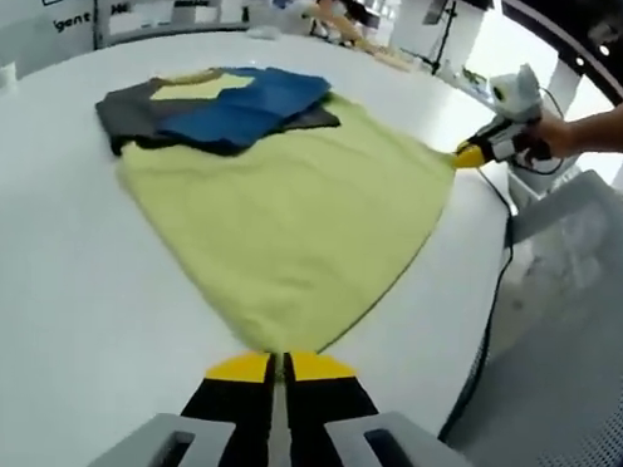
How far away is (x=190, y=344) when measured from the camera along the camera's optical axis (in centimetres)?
11.4

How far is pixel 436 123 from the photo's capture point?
0.505 meters

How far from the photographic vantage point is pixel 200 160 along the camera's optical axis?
204 millimetres

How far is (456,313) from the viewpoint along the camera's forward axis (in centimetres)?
17.3

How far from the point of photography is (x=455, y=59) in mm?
3972

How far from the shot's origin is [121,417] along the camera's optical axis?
7.6cm

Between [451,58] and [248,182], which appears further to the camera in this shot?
[451,58]

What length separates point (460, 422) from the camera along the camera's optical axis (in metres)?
0.117

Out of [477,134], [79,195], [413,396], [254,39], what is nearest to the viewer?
[413,396]

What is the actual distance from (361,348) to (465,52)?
6.123 m

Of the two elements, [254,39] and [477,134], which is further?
[254,39]

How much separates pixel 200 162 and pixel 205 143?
0.027m

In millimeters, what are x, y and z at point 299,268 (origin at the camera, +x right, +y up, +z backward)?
(-7, -21, -162)

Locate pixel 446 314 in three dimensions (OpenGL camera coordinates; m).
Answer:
(0.099, -0.058, -0.170)

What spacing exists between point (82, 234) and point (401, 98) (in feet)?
2.195

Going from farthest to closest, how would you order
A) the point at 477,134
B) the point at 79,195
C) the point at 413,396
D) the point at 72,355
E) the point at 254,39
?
the point at 254,39 → the point at 477,134 → the point at 79,195 → the point at 413,396 → the point at 72,355

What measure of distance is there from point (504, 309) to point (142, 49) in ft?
3.108

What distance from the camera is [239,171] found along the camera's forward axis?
208 millimetres

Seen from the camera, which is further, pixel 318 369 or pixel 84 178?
pixel 84 178

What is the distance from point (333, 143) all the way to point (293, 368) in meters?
0.244

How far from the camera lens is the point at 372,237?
19.9 centimetres

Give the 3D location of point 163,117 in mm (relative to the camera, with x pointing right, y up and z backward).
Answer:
(-155, 126, -235)

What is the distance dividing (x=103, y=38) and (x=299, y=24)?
137.0cm
